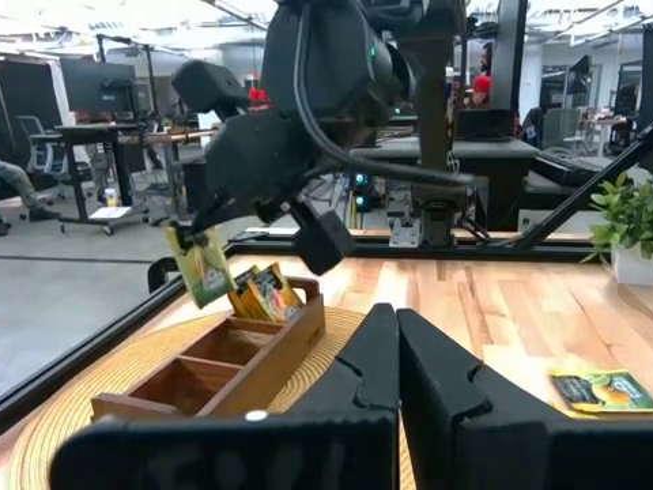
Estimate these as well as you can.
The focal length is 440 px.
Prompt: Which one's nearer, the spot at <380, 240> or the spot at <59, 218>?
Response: The spot at <380, 240>

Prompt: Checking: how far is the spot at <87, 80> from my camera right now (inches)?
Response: 140.0 inches

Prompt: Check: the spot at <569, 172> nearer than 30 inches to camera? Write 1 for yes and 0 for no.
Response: 0

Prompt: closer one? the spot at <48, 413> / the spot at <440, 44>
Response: The spot at <48, 413>

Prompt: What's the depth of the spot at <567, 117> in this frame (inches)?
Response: 154.0 inches

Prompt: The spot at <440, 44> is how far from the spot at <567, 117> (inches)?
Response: 158.9 inches

